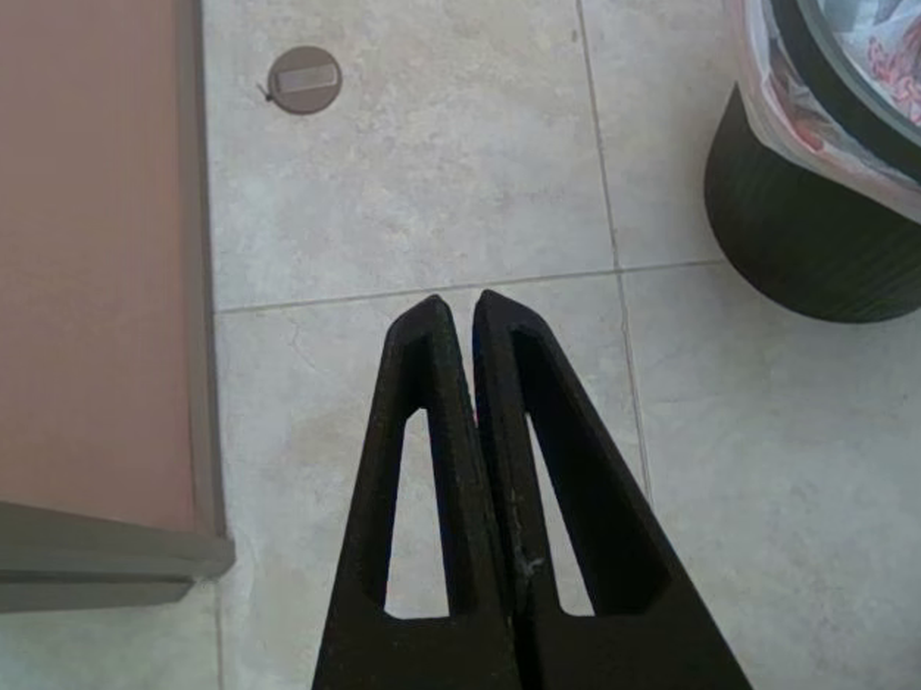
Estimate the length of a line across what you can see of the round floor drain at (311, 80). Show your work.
Real span ≈ 5.8 cm
Opposite edges: (268, 80), (340, 80)
Apparent span = 340 - 268 = 72 px
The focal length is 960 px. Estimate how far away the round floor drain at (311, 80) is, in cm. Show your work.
Depth = focal length · real span / apparent span = 960 · 5.8 / 72 = 77.3 cm
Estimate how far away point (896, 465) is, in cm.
65.4
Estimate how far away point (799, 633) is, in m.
0.638
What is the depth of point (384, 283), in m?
0.723
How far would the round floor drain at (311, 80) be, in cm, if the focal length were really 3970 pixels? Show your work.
Depth = focal length · real span / apparent span = 3970 · 5.8 / 72 = 319.8 cm
